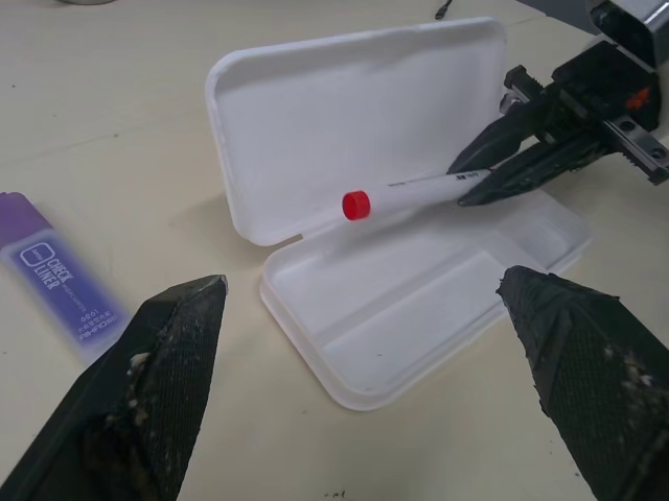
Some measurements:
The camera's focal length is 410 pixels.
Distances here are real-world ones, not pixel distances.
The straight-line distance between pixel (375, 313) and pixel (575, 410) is 143 millimetres.
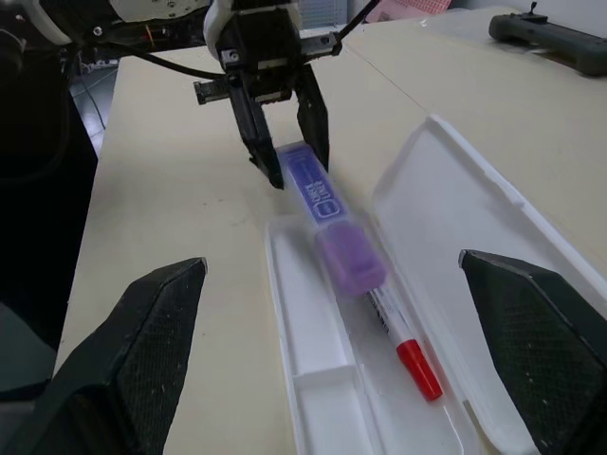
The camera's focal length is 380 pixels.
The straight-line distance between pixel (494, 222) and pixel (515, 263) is 134 millimetres.
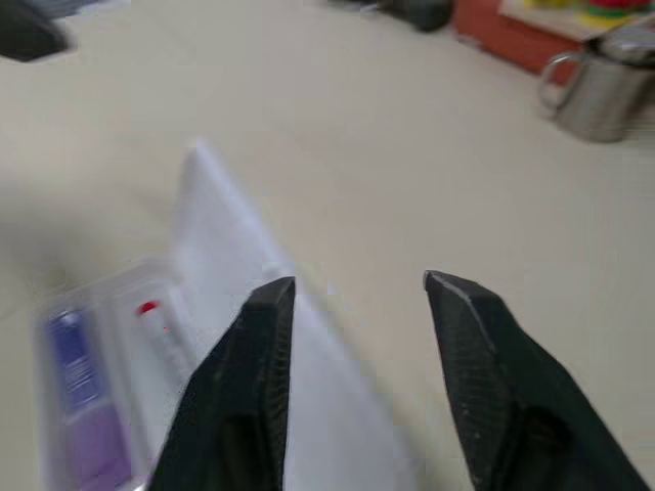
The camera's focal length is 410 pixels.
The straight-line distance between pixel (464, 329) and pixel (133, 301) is 236 millimetres.
